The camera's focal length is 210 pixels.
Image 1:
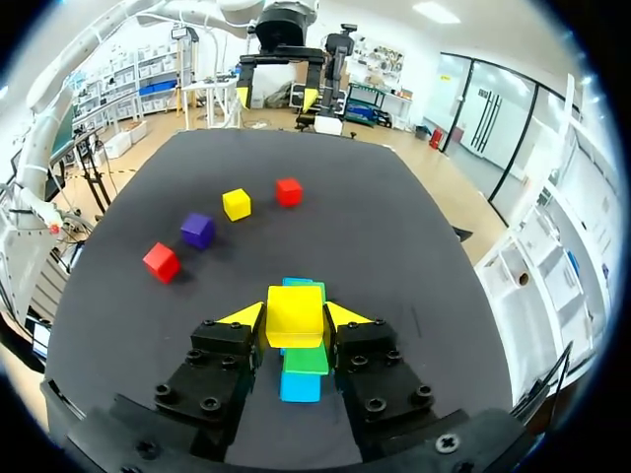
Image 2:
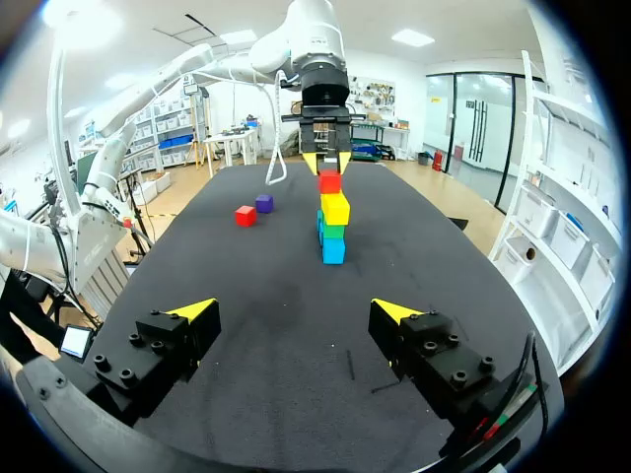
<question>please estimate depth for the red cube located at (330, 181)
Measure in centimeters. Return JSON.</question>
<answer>{"result_cm": 30.9}</answer>
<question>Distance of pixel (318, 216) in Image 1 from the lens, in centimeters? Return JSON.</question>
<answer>{"result_cm": 31.6}</answer>
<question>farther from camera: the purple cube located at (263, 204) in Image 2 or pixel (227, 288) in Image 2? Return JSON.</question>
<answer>{"result": "purple cube located at (263, 204) in Image 2"}</answer>
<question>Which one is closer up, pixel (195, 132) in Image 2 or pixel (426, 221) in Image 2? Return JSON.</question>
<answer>{"result": "pixel (426, 221) in Image 2"}</answer>
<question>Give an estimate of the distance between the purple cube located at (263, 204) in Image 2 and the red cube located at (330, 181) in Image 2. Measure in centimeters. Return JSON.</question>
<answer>{"result_cm": 18.6}</answer>
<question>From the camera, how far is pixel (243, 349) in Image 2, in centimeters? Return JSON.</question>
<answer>{"result_cm": 19.2}</answer>
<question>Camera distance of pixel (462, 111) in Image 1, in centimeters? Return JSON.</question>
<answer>{"result_cm": 273.4}</answer>
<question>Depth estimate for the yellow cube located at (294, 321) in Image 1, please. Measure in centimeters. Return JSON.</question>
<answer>{"result_cm": 9.8}</answer>
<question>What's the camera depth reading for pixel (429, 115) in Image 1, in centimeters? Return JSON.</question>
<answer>{"result_cm": 365.9}</answer>
